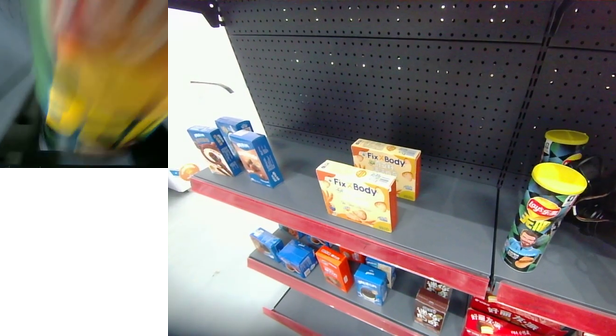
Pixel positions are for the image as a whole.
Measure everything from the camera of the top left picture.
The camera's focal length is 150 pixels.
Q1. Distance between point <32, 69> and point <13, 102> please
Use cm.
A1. around 5.4 centimetres

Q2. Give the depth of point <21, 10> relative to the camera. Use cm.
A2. around 21.8 centimetres

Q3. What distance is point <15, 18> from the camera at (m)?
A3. around 0.233 metres

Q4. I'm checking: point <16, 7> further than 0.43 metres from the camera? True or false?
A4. false

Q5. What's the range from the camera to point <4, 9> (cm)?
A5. around 23.4 centimetres

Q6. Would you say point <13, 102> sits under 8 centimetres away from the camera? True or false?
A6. false

